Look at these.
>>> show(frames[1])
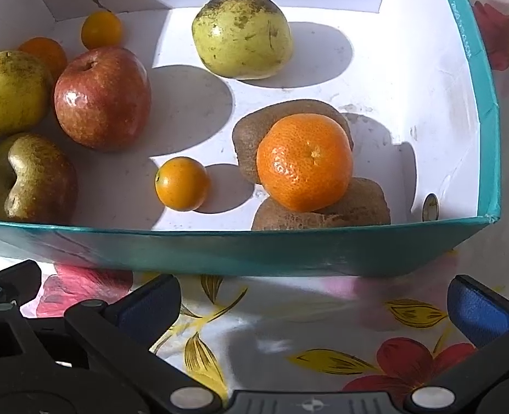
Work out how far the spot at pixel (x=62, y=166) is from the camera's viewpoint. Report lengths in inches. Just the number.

8.3

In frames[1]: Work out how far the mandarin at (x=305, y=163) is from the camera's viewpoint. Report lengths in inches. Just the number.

6.9

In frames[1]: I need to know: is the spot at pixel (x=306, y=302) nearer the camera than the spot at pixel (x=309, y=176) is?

no

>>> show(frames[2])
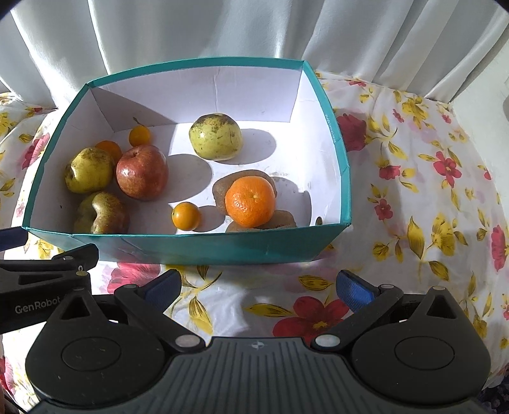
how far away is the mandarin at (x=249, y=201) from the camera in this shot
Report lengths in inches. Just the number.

7.8

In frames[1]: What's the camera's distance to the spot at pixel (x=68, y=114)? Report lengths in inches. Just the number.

8.3

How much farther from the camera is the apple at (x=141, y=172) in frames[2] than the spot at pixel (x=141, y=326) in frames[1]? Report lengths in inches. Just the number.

4.5

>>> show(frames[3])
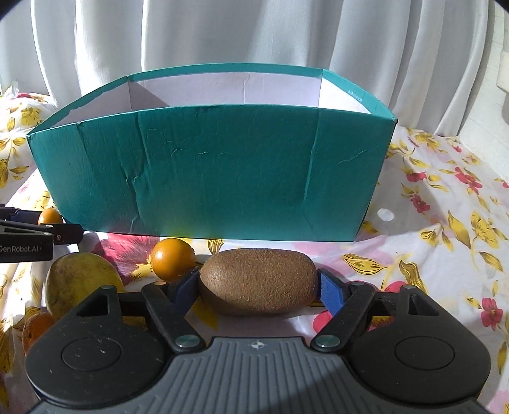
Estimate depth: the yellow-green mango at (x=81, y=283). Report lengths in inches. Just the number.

3.7

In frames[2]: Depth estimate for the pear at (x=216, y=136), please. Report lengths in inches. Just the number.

9.6

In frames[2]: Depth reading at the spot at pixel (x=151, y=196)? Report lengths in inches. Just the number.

9.4

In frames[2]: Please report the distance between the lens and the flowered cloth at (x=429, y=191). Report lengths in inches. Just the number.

11.5

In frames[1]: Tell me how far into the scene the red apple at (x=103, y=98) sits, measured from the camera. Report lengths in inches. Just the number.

8.2

